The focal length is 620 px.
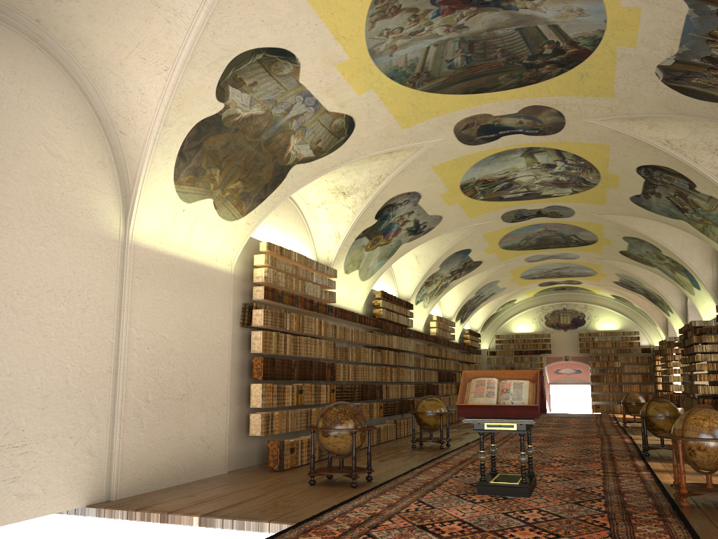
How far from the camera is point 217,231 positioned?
12.2 metres

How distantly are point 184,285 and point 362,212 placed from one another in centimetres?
631

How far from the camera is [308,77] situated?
10.6 m

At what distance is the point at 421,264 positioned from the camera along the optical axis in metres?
23.8

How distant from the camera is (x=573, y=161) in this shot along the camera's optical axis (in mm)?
15953

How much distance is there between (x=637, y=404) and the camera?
2512 centimetres

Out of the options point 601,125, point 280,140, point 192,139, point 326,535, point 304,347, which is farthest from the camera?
point 304,347

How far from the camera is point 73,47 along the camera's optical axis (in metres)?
8.92

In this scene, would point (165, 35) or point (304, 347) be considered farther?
point (304, 347)

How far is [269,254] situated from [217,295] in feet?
5.97

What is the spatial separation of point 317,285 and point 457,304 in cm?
1686

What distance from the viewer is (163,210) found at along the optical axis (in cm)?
1069

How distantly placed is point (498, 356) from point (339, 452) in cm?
3084

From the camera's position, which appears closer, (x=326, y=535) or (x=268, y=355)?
(x=326, y=535)

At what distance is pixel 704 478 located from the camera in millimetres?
11673

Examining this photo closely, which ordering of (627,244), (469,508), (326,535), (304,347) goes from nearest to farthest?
(326,535) → (469,508) → (304,347) → (627,244)

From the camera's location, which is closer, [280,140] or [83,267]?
[83,267]

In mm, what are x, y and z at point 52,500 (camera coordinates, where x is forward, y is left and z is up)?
(8512, 4200, -2993)

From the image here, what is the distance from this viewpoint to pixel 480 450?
9.93 metres

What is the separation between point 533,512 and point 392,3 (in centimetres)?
762

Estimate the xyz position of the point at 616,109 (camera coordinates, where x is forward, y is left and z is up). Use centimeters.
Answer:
(1247, -517, 345)

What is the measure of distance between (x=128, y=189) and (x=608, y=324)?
3423 centimetres

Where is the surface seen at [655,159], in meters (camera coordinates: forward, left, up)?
(14.31, -6.82, 2.81)
